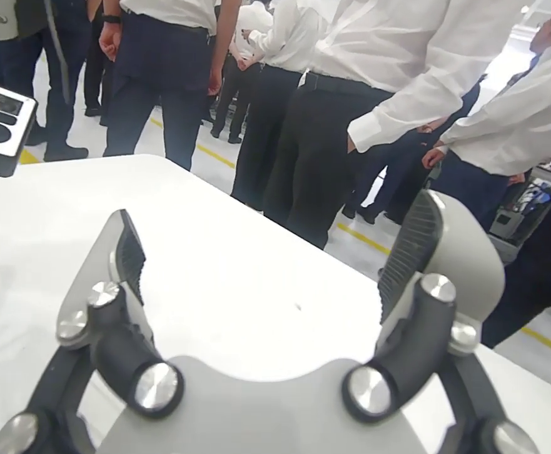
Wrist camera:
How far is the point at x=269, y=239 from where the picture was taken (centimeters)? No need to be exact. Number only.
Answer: 56
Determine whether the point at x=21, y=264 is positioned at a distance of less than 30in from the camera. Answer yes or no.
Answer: yes
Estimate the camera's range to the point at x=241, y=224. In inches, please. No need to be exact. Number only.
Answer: 22
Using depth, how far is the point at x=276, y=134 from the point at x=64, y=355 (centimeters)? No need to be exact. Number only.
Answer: 173
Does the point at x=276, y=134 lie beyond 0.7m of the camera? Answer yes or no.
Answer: yes
